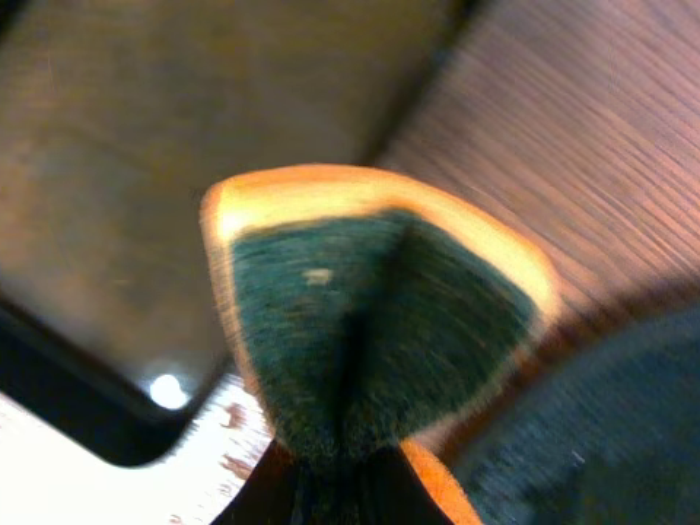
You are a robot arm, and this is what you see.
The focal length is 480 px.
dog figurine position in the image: can't see any dog figurine
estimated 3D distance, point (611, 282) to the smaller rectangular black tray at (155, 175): 23.1 centimetres
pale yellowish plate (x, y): pale yellowish plate not visible
